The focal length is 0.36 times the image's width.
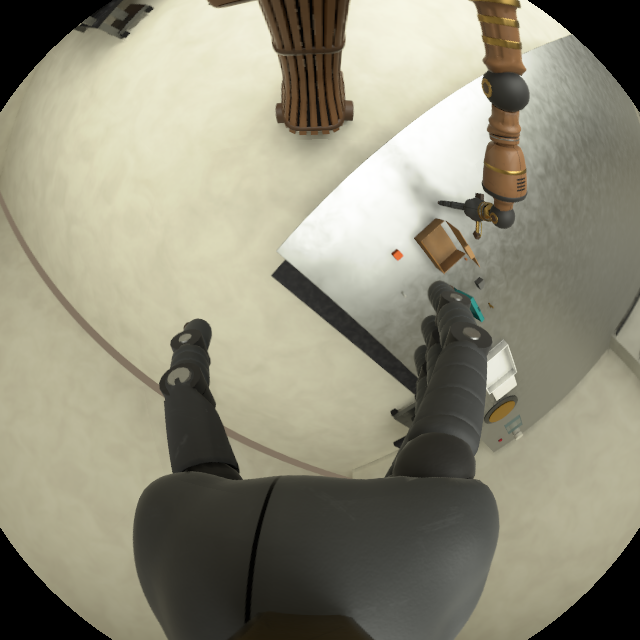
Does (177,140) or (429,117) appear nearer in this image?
(429,117)

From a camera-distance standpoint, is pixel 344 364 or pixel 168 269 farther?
pixel 344 364

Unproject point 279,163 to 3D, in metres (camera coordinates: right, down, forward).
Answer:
(-0.260, -1.006, 1.226)

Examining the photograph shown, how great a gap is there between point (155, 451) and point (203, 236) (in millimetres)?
2426

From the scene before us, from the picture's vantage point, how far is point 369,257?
800mm

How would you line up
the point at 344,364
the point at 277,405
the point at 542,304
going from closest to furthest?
the point at 542,304, the point at 344,364, the point at 277,405

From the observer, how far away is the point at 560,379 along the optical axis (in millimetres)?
1249

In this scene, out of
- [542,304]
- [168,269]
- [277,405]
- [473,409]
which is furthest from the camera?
[277,405]

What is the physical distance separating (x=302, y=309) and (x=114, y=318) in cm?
213.7

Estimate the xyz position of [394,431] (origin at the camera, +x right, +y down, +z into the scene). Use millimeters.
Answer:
(982, 1470, 2679)

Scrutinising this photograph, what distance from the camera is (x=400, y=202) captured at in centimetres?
69.3

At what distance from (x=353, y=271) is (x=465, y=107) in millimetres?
827

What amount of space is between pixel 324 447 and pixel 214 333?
2164 millimetres

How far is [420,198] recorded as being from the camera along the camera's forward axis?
0.680 m

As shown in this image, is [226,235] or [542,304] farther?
[226,235]

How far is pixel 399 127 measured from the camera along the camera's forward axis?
1.070m

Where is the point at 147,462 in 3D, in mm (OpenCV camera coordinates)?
(-1940, 1602, 1712)

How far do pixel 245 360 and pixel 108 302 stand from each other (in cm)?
170.4

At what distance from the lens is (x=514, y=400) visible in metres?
1.280

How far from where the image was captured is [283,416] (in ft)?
8.138

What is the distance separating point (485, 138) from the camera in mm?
519

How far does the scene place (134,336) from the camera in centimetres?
193.9

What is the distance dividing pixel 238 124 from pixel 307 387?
7.583ft
